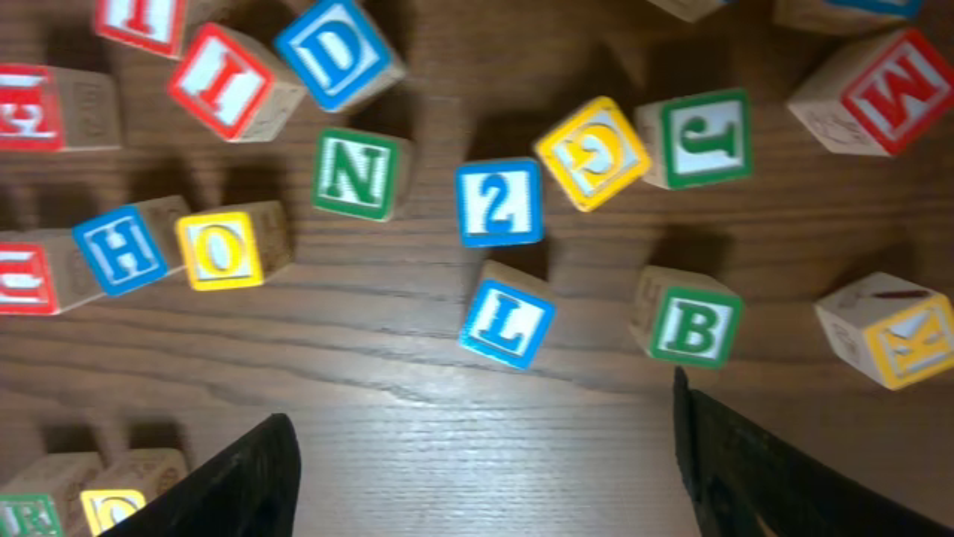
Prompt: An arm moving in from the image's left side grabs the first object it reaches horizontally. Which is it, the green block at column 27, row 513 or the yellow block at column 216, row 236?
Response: the green block

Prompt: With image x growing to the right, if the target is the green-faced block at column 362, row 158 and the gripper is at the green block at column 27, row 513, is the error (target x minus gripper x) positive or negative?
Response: positive

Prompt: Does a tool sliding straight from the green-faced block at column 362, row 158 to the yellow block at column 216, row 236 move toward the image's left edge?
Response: yes

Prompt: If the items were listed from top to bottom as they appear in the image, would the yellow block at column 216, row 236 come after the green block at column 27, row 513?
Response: no

